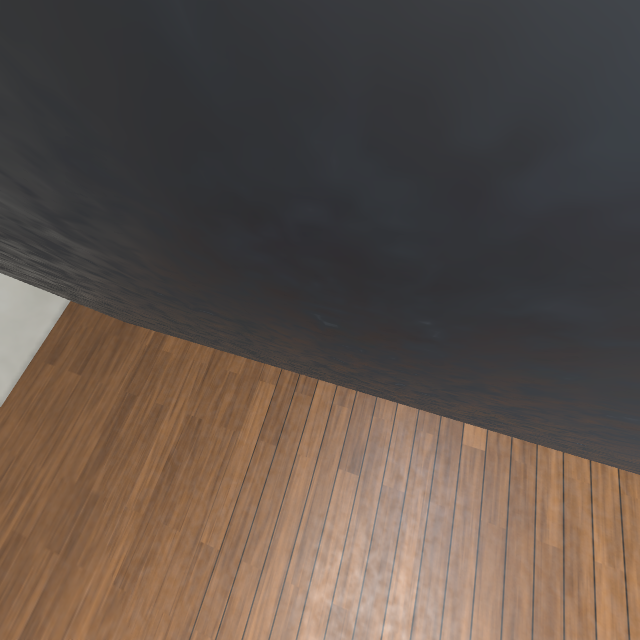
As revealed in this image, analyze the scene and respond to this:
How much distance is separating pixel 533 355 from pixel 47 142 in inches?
11.38

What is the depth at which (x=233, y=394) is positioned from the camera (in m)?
1.80

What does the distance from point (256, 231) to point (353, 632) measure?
2083mm

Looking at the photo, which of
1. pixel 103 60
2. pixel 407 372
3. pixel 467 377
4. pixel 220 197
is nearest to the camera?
pixel 103 60

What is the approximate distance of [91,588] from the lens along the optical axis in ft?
4.91

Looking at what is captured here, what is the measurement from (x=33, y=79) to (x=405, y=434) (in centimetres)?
184.6

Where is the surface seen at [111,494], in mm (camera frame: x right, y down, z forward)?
(-1388, 1162, 1661)

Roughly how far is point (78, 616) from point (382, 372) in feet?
8.13

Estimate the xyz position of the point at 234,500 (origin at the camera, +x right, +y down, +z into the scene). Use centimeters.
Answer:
(-54.1, 114.2, 157.8)

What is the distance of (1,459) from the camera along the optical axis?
5.946ft

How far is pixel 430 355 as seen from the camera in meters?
0.24

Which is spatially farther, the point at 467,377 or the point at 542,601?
the point at 542,601

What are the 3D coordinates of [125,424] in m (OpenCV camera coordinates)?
(-1.410, 0.758, 1.808)

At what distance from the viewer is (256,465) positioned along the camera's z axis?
1632 mm

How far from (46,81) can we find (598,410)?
428 mm

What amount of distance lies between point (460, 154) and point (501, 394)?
32.2 centimetres

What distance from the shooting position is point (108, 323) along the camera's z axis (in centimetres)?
211.1

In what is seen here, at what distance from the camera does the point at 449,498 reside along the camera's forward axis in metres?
1.47

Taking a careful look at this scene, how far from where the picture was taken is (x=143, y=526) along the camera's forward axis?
1.58 m

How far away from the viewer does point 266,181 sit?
94mm

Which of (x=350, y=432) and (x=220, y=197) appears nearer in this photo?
(x=220, y=197)

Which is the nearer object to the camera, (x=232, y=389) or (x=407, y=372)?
(x=407, y=372)

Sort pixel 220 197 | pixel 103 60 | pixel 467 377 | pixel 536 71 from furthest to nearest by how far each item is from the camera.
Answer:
pixel 467 377 > pixel 220 197 > pixel 103 60 > pixel 536 71
